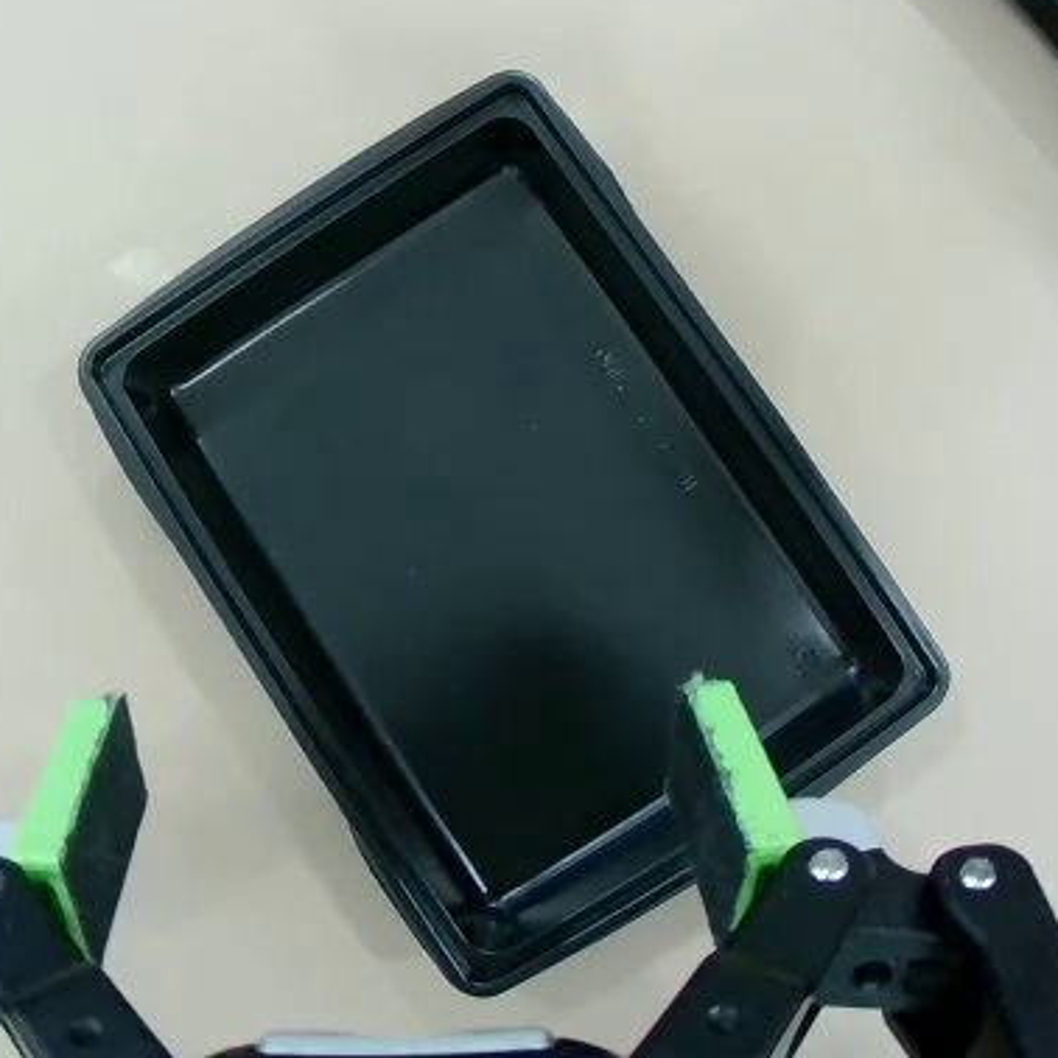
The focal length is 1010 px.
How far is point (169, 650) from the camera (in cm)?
26.3
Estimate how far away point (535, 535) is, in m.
0.254
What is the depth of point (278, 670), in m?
0.232
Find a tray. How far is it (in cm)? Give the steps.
Location: (482, 496)
Edge pixels: (270, 691), (744, 367)
Span in the image = √((744 - 270)² + (691 - 367)²) = 574 px
Physical span ≈ 13.3 cm
Distance from the camera = focal length · physical span / span in the image = 1010 · 13.3 / 574 = 23.4 cm
